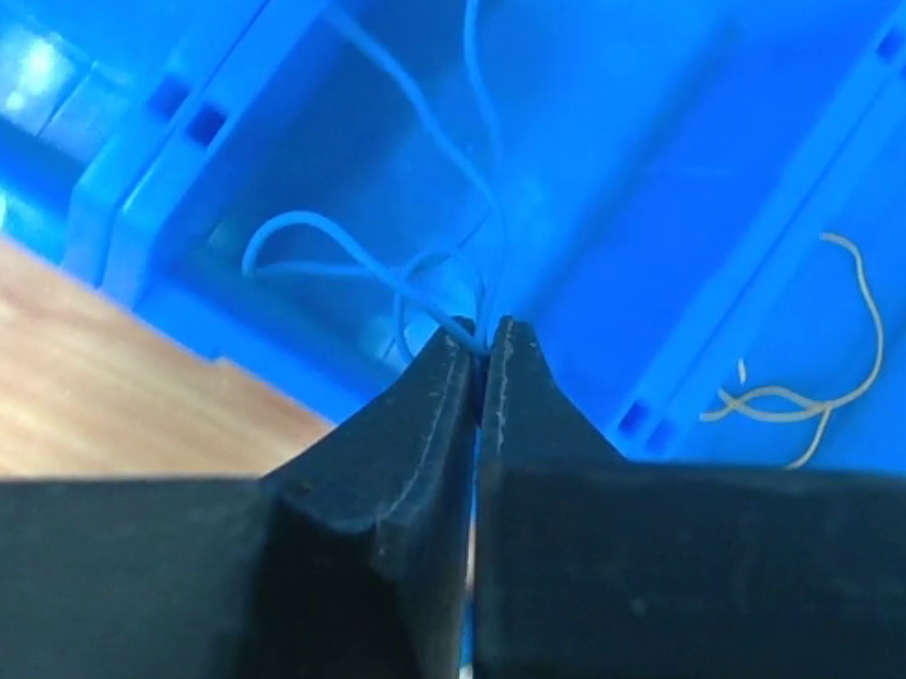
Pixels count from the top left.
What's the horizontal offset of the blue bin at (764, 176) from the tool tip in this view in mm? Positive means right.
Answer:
+85
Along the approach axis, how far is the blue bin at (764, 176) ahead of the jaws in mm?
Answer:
90
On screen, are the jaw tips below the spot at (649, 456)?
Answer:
no
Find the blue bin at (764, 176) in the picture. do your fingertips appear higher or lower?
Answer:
lower
